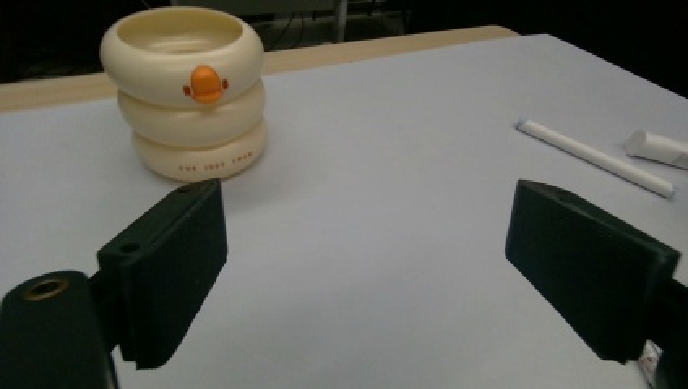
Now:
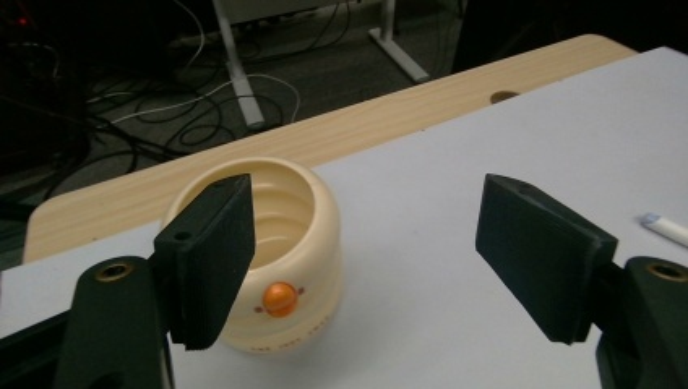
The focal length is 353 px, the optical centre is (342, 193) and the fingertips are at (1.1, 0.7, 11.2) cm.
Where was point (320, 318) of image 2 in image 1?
[245, 151]
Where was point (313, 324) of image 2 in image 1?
[238, 154]
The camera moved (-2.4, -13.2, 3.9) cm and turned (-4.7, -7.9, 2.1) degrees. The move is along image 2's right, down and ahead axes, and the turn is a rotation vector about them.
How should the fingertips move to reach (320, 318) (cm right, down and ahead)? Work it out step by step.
Match in image 1: (245, 151)
Lens distortion: small
Without the rotation = (245, 151) rotated by (4.7, 7.9, -2.1) degrees = (293, 126)
Disparity in y = 126 - 318 = -192 px
Pixels from centre = 126 - 193 = -67 px
Depth = (focal length * move down - pixels from centre * move ahead) / disparity = (353 * (-13.2) - (-67) * 3.9) / (-192) = (-4659.6 - (-261.3)) / (-192) = -4398.3 / (-192) = 22.9 cm
Right of the camera = (x - centre x) * depth / focal length = (320 - 342) * 22.9 / 353 = -1.4 cm
Down from the camera = (y - centre y) * depth / focal length = (318 - 193) * 22.9 / 353 = 8.1 cm
Offset = (right, down, depth) - fingertips = (-1.4, 8.1, 22.9) - (1.1, 0.7, 11.2) = (-2.5, 7.4, 11.7) cm
Would closing now pinch that exact spot? no
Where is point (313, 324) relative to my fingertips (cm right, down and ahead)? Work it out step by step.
Match in image 1: (238, 154)
Lens distortion: small
Without the rotation = (238, 154) rotated by (4.7, 7.9, -2.1) degrees = (286, 129)
Disparity in y = 129 - 324 = -195 px
Pixels from centre = 129 - 193 = -64 px
Depth = (focal length * move down - pixels from centre * move ahead) / disparity = (353 * (-13.2) - (-64) * 3.9) / (-195) = (-4659.6 - (-249.6)) / (-195) = -4410 / (-195) = 22.6 cm
Right of the camera = (x - centre x) * depth / focal length = (313 - 342) * 22.6 / 353 = -1.9 cm
Down from the camera = (y - centre y) * depth / focal length = (324 - 193) * 22.6 / 353 = 8.4 cm
Offset = (right, down, depth) - fingertips = (-1.9, 8.4, 22.6) - (1.1, 0.7, 11.2) = (-3.0, 7.7, 11.4) cm
Would closing now pinch that exact spot? no
